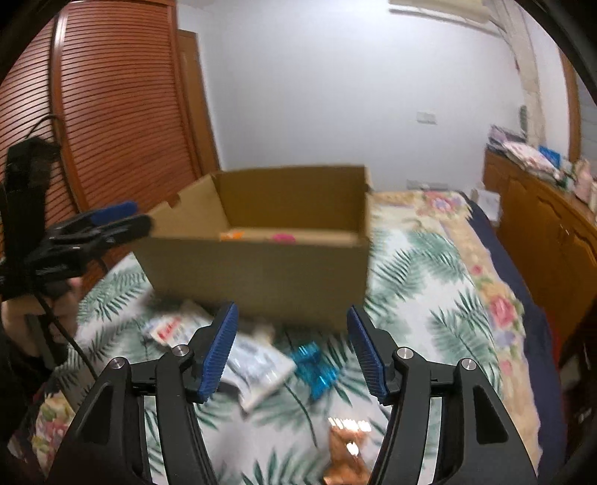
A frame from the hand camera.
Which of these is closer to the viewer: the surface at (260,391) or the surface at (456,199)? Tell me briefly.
I'd say the surface at (260,391).
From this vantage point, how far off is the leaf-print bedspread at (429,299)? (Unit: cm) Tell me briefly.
Around 25.7 centimetres.
